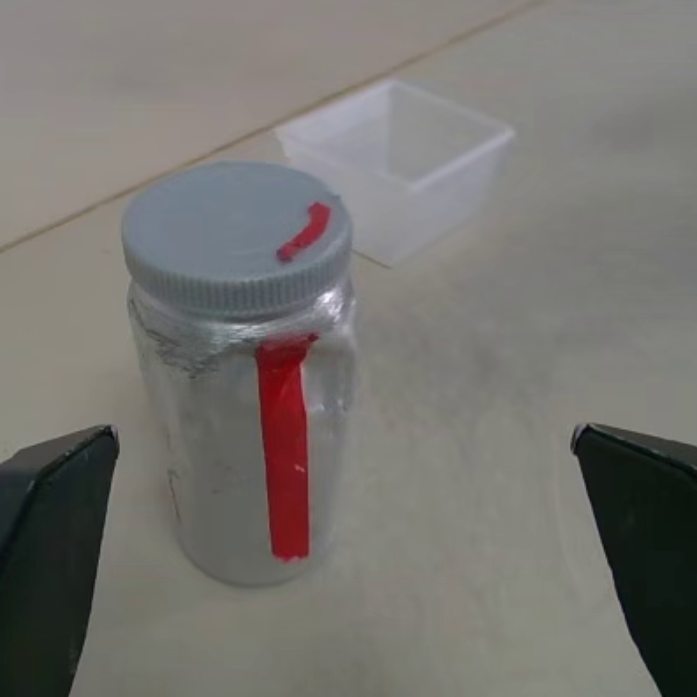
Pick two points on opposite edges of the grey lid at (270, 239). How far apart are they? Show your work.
Physical size ≈ 4.4 cm
Opposite edges: (122, 239), (351, 239)
Size in pixels = 351 - 122 = 229 px
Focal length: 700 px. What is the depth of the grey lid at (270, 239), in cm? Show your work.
Distance from the camera = focal length · physical size / size in pixels = 700 · 4.4 / 229 = 13.4 cm
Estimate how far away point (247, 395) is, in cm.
14.1
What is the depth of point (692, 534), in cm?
7.6
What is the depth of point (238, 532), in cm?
18.0
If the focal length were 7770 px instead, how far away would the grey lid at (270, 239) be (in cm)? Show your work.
Distance from the camera = focal length · physical size / size in pixels = 7770 · 4.4 / 229 = 149.3 cm
